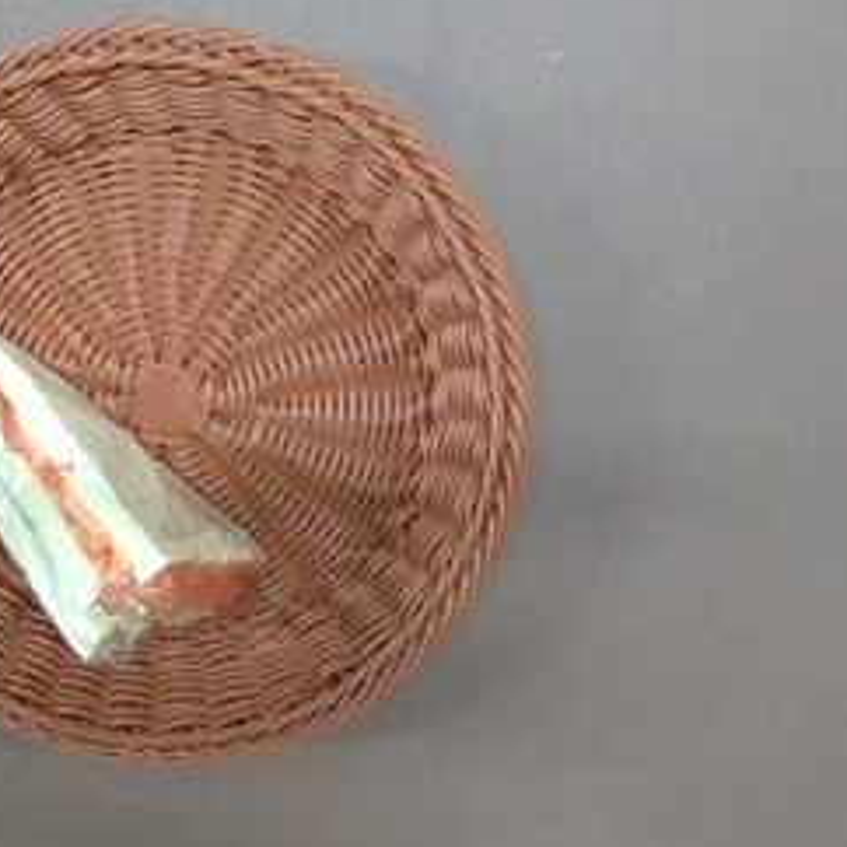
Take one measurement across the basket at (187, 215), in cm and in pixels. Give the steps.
Actual span ≈ 29.1 cm
Opposite edges: (161, 22), (161, 757)
Apparent span = 757 - 22 = 735 px
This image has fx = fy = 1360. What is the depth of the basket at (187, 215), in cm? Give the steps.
Depth = focal length × actual span / apparent span = 1360 × 29.1 / 735 = 53.8 cm
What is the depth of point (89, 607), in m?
0.48
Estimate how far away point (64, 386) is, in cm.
55.1
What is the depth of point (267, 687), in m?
0.58
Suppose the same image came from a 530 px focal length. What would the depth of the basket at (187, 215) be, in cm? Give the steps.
Depth = focal length × actual span / apparent span = 530 × 29.1 / 735 = 21.0 cm
